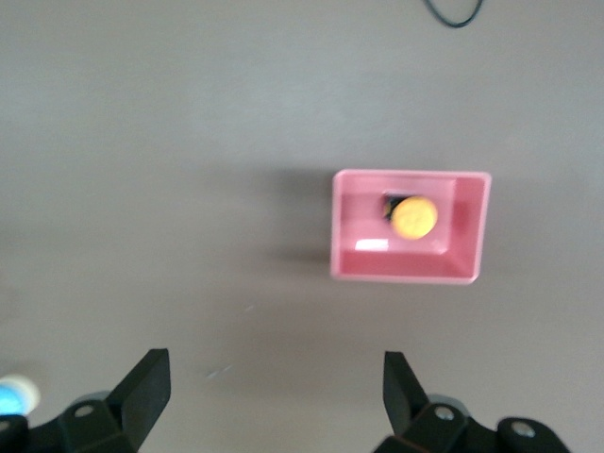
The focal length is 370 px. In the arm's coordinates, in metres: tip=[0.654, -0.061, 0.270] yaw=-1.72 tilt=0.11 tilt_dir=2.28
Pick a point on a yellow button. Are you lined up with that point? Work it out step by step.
Yellow button: pixel (413, 215)
Where the gripper would land: (309, 232)
Error right in the picture ~ 0.102 m
Error up in the picture ~ 0.035 m
Picture right, in the arm's axes = (cos(yaw), sin(yaw)) = (cos(-1.72), sin(-1.72)) = (-0.149, -0.989)
Picture up, in the arm's axes = (-sin(yaw), cos(yaw)) = (0.989, -0.149)
Move = error right * picture right + error up * picture up = 0.102 * (-0.149, -0.989) + 0.035 * (0.989, -0.149) = (0.019, -0.106) m
Target = tip + move = (0.654, -0.061) + (0.019, -0.106) = (0.673, -0.167) m
Distance to move = sqrt(0.019**2 + (-0.106)**2) = 0.108 m
Lined up (within 0.02 m)? 0.108 >= 0.02, so no
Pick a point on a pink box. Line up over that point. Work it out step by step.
Pink box: pixel (402, 268)
Where the gripper would land: (309, 232)
Error right in the picture ~ 0.104 m
Error up in the picture ~ -0.032 m
Picture right, in the arm's axes = (cos(yaw), sin(yaw)) = (cos(-1.72), sin(-1.72)) = (-0.149, -0.989)
Picture up, in the arm's axes = (-sin(yaw), cos(yaw)) = (0.989, -0.149)
Move = error right * picture right + error up * picture up = 0.104 * (-0.149, -0.989) + (-0.032) * (0.989, -0.149) = (-0.047, -0.098) m
Target = tip + move = (0.654, -0.061) + (-0.047, -0.098) = (0.607, -0.159) m
Distance to move = sqrt((-0.047)**2 + (-0.098)**2) = 0.109 m
Lined up already (within 0.02 m)? 0.109 >= 0.02, so no
